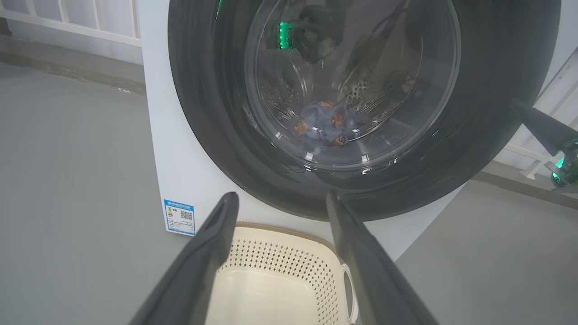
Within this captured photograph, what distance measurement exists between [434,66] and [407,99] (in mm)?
54

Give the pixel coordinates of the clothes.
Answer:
[327,126]

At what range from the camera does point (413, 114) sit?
1.078 feet

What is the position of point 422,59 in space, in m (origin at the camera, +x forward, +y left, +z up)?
(0.301, -0.187, 0.136)

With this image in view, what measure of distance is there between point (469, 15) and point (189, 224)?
0.538 meters

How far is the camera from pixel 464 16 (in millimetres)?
252

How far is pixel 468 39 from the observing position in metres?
0.261

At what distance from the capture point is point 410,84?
0.322 m

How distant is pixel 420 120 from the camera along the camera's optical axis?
0.323 metres

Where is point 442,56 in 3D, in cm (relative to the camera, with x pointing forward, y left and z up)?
(28.6, -20.6, 13.5)

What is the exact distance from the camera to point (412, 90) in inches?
12.75

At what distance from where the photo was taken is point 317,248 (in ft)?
1.326

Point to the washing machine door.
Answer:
(203,112)

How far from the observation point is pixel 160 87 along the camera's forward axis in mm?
290
